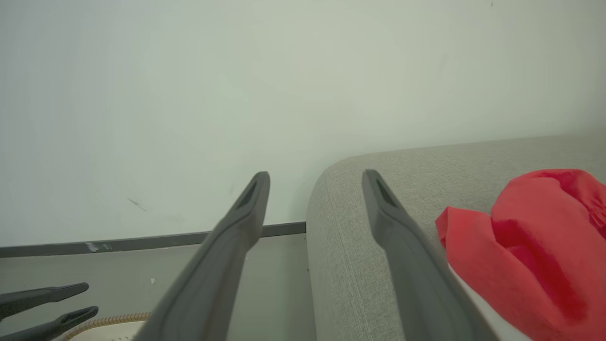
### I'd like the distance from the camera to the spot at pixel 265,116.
Around 19.5 inches

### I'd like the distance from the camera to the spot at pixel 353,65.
Around 17.7 inches

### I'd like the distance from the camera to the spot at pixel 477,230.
Around 5.9 inches

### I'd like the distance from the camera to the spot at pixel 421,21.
Around 16.2 inches

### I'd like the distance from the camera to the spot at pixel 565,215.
Around 5.2 inches

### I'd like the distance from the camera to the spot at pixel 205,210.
Around 24.9 inches

